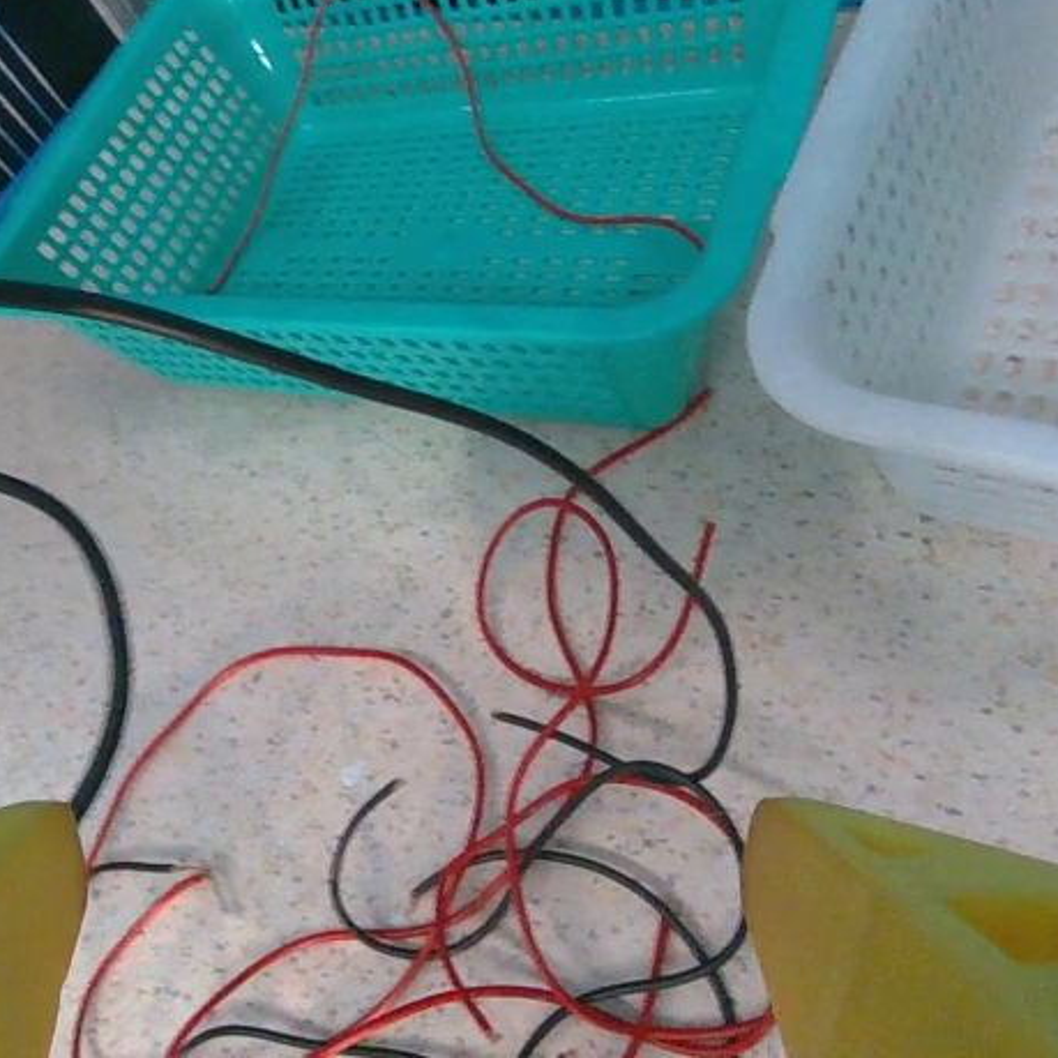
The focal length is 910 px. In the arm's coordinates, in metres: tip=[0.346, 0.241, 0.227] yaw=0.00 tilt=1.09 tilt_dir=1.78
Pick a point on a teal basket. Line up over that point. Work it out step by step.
Teal basket: at (648, 79)
Going straight down, the gripper lands at: (689, 1016)
Offset right in the image ≈ 0.057 m, ignoring height (the point only appears left of the landing spot because of the viewpoint)
Offset up in the image ≈ 0.399 m
Image right, in the arm's axes = (cos(yaw), sin(yaw)) = (cos(0.00), sin(0.00)) = (1.000, 0.000)
Image up, in the arm's axes = (-sin(yaw), cos(yaw)) = (0.000, 1.000)
Move = offset right × image right + offset up × image up = 0.057 × (1.000, 0.000) + 0.399 × (0.000, 1.000) = (0.057, 0.399) m
New position = tip + move = (0.346, 0.241) + (0.057, 0.399) = (0.403, 0.640) m
Length of the move = √(0.057² + 0.399²) = 0.403 m
Lined up already (within 0.02 m)? 0.403 ≥ 0.02, so no
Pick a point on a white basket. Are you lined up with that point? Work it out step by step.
White basket: at (939, 319)
Going straight down, the gripper lands at: (689, 1016)
Offset right in the image ≈ 0.126 m
Offset up in the image ≈ 0.205 m
Image right, in the arm's axes = (cos(yaw), sin(yaw)) = (cos(0.00), sin(0.00)) = (1.000, 0.000)
Image up, in the arm's axes = (-sin(yaw), cos(yaw)) = (0.000, 1.000)
Move = offset right × image right + offset up × image up = 0.126 × (1.000, 0.000) + 0.205 × (0.000, 1.000) = (0.126, 0.205) m
New position = tip + move = (0.346, 0.241) + (0.126, 0.205) = (0.472, 0.446) m
Length of the move = √(0.126² + 0.205²) = 0.241 m
Lined up (within 0.02 m)? 0.241 ≥ 0.02, so no
